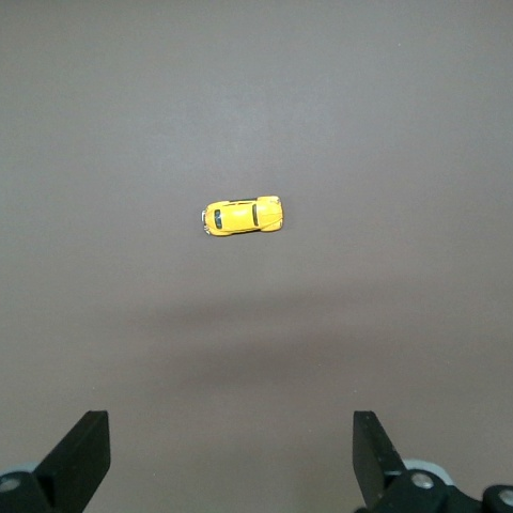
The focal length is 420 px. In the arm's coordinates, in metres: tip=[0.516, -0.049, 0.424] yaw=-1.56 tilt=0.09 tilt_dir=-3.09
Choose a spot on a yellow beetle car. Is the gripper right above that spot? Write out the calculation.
Yellow beetle car: pixel (251, 214)
Going straight down, the gripper lands at: (250, 252)
Gap right in the image: about 0.004 m
Gap up in the image: about 0.055 m
Image right, in the arm's axes = (cos(yaw), sin(yaw)) = (cos(-1.56), sin(-1.56)) = (0.011, -1.000)
Image up, in the arm's axes = (-sin(yaw), cos(yaw)) = (1.000, 0.011)
Move = gap right * image right + gap up * image up = 0.004 * (0.011, -1.000) + 0.055 * (1.000, 0.011) = (0.055, -0.003) m
Goal = tip + move = (0.516, -0.049) + (0.055, -0.003) = (0.571, -0.052) m
Length of the move = sqrt(0.055^2 + (-0.003)^2) = 0.055 m
Lined up (within 0.02 m)? 0.055 >= 0.02, so no
